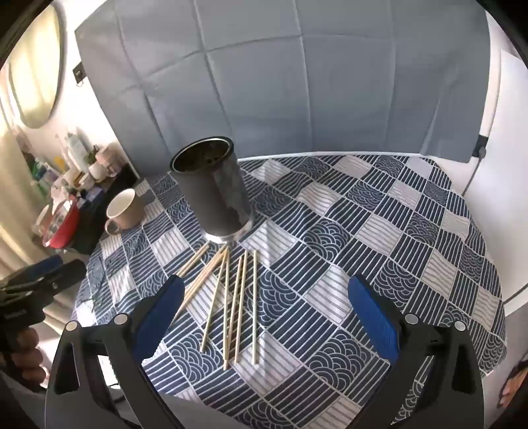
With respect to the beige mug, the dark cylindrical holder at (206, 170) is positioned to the right in the frame.
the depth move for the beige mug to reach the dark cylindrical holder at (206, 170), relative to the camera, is closer
